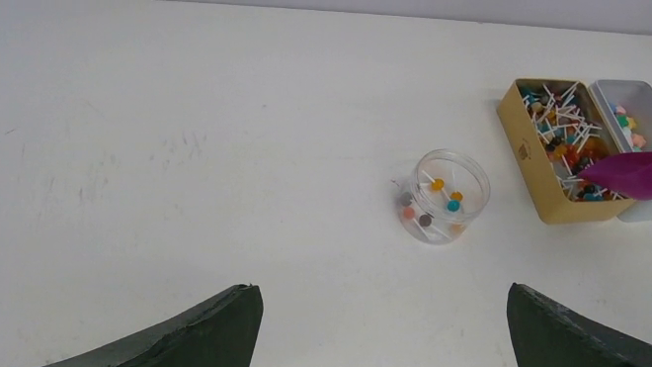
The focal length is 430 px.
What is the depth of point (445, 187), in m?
0.46
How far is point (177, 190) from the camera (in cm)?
43.0
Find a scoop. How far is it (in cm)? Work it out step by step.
Position in the image: (640, 173)
Opposite edges: (645, 151), (649, 199)
Apparent span = sqrt((649 - 645)^2 + (199 - 151)^2) = 48 px
Physical span ≈ 4.9 cm
Depth = focal length * physical span / apparent span = 430 * 4.9 / 48 = 43.9 cm
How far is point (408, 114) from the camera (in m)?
0.55
